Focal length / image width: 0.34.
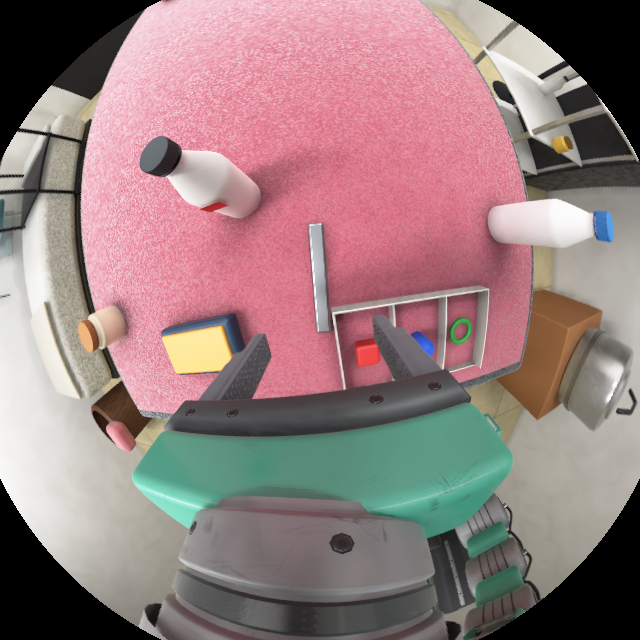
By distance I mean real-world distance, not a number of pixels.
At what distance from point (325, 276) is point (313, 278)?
0.055 ft

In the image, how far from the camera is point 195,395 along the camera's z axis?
0.38m

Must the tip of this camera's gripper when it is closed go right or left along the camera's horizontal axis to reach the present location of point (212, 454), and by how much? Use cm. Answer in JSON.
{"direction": "left", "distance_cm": 3.1}

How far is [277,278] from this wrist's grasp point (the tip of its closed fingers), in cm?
15.2

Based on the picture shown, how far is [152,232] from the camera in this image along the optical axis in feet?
0.91

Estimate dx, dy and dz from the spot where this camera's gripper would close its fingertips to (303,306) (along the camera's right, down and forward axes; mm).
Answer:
(-24, -35, 130)

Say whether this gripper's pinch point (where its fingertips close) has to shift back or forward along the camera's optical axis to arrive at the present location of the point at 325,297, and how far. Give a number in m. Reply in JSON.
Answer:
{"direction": "forward", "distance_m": 0.117}

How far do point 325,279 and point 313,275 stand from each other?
1.7cm

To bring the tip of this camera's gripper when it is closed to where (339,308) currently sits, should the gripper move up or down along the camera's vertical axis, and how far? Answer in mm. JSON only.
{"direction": "up", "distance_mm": 31}

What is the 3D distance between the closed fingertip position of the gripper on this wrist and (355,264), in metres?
0.15

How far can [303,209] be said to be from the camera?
271 mm

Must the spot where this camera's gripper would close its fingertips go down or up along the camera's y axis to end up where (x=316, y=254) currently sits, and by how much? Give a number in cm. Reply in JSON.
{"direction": "up", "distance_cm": 10.4}

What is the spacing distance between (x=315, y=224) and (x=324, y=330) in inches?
5.99

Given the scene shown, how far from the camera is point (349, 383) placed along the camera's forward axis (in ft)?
1.17

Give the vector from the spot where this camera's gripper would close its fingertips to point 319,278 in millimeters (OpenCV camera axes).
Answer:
(-1, -72, 109)

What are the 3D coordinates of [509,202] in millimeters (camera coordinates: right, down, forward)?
(347, -215, 242)

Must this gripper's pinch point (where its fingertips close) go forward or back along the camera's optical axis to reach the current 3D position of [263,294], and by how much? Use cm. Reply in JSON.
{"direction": "forward", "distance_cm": 12.5}

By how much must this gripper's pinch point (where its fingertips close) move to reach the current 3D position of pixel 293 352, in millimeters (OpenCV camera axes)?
(-42, 37, 154)

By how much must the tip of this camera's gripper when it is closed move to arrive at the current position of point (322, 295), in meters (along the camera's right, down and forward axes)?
(0.003, -0.049, 0.116)

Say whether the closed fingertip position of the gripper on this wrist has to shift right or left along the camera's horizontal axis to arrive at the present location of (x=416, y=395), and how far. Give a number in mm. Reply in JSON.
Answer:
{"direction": "right", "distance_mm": 31}
